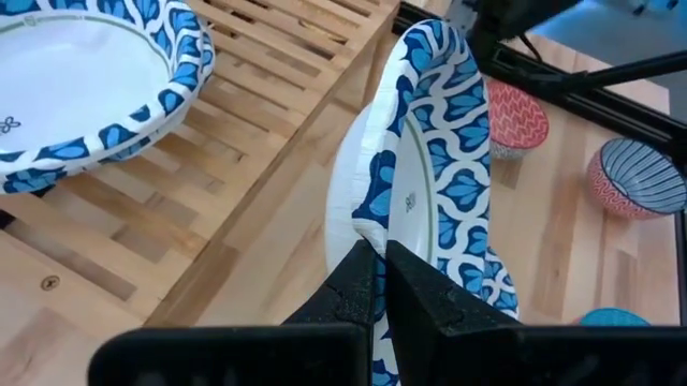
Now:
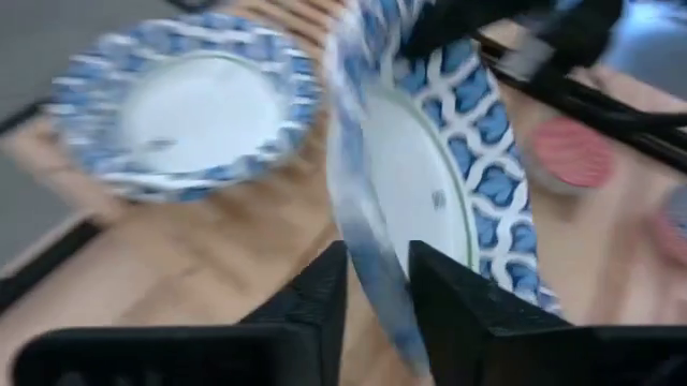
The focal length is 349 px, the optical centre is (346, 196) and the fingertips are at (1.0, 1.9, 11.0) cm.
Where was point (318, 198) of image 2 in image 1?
[220, 175]
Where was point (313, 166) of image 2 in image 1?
[205, 135]
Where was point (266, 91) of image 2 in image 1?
[152, 57]
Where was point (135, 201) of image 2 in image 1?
out of view
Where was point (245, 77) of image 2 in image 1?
[122, 41]
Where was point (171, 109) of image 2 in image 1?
[18, 82]
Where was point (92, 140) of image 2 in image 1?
out of view
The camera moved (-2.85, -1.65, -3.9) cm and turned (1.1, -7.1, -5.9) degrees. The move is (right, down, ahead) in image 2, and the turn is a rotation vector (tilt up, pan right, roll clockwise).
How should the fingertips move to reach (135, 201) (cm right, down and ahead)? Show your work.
Match in image 1: out of view, so can't triangulate
Depth by eye ~ 27.1 cm
Right of the camera = (x - centre x) * depth / focal length = (135 - 346) * 27.1 / 349 = -16.4 cm
Down from the camera = (y - centre y) * depth / focal length = (201 - 196) * 27.1 / 349 = 0.4 cm
From the fingertips = (right, down, depth) - fingertips = (-16.4, 0.4, 27.1) - (1.0, 1.9, 11.0) = (-17.4, -1.5, 16.1) cm
Between the fingers? no
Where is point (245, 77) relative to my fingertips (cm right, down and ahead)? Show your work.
Match in image 1: (122, 41)
Lens distortion: small
Corrected for the turn = (122, 41) rotated by (-1.1, 7.1, 5.9) degrees = (195, 40)
Disparity in x = 195 - 245 = -50 px
Pixels from centre = 195 - 346 = -151 px
Depth = (focal length * move right - pixels from centre * move ahead) / disparity = (349 * (-2.85) - (-151) * (-3.9)) / (-50) = (-994.65 - 588.9) / (-50) = -1583.55 / (-50) = 31.7 cm
Right of the camera = (x - centre x) * depth / focal length = (245 - 346) * 31.7 / 349 = -9.2 cm
Down from the camera = (y - centre y) * depth / focal length = (77 - 196) * 31.7 / 349 = -10.8 cm
From the fingertips = (right, down, depth) - fingertips = (-9.2, -10.8, 31.7) - (1.0, 1.9, 11.0) = (-10.2, -12.7, 20.7) cm
Between the fingers? no
